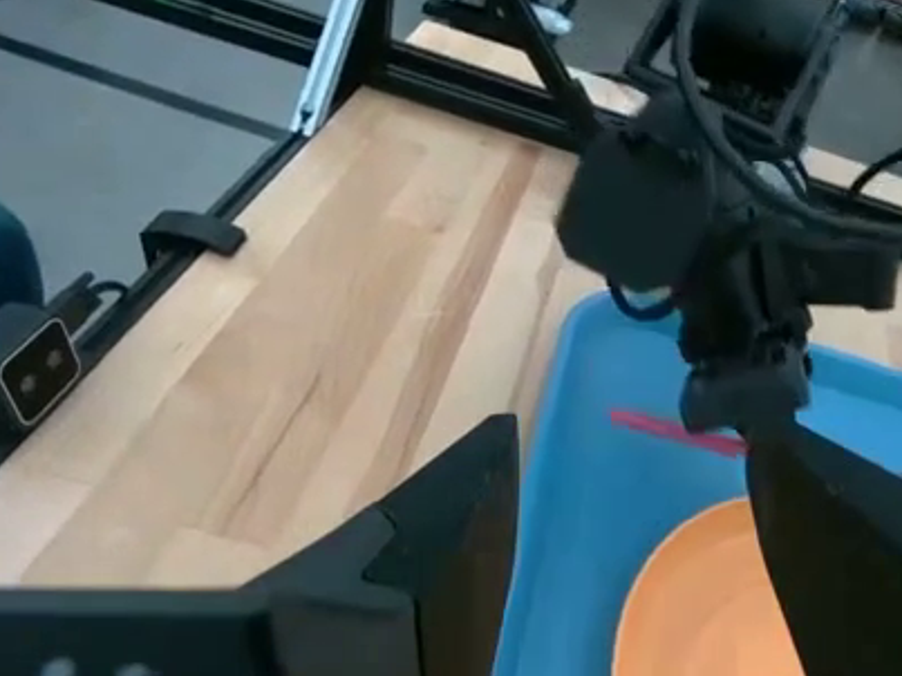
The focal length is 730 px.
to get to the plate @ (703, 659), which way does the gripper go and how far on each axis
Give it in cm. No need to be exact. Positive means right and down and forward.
[6, 22, 18]
